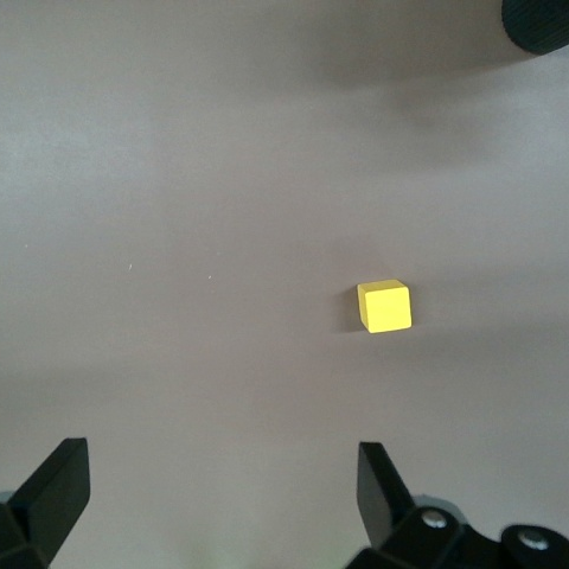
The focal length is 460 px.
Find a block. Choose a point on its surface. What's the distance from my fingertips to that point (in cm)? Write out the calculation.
Where the fingertips would meet: pixel (227, 453), depth ~ 16.4 cm
Block: pixel (385, 306), depth ~ 52.4 cm
Forward = object depth - fingertip depth = 52.4 - 16.4 = 36.0 cm
Right of the fingertips ~ 15.7 cm
Down from the fingertips ~ -3.7 cm
Distance = sqrt(forward**2 + right**2 + down**2) = sqrt(36.0**2 + 15.7**2 + (-3.7)**2) = 39.4 cm
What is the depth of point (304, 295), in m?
0.57
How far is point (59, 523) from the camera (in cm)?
12.9
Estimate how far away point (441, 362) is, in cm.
58.5
